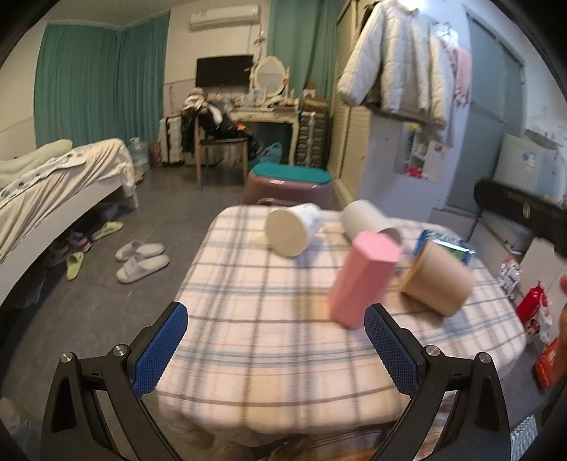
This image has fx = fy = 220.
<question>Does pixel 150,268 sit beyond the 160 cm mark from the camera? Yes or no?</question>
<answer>no</answer>
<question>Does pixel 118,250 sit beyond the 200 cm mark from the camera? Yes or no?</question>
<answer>no</answer>
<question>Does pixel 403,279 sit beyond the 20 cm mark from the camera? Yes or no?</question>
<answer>yes</answer>
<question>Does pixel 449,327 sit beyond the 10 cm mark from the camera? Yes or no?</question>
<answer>yes</answer>
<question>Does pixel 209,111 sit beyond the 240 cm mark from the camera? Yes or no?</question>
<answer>no</answer>
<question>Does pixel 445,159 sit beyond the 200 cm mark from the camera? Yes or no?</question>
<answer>no</answer>
